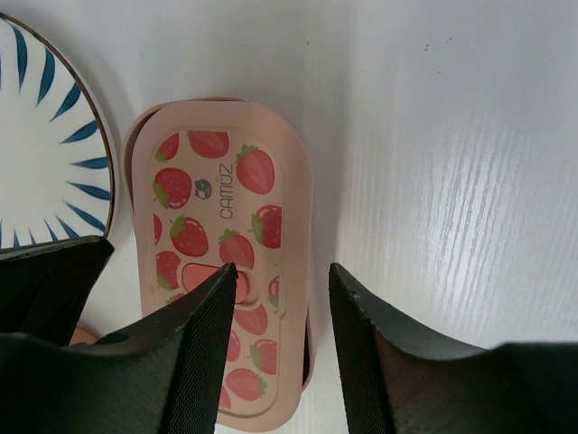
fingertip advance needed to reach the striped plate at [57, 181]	0.11m
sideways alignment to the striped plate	Left by 0.16m
